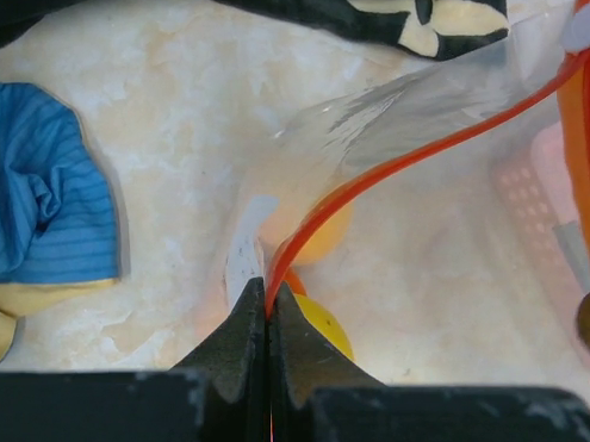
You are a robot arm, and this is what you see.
The range from the camera to the spot at x=162, y=173 is 38.3cm.
The distance of the spot at x=119, y=118 from the spot at x=11, y=353 is about 21.0cm.
Taking depth into account, the spot at x=39, y=365 and the spot at x=100, y=366 are 4.8cm apart.
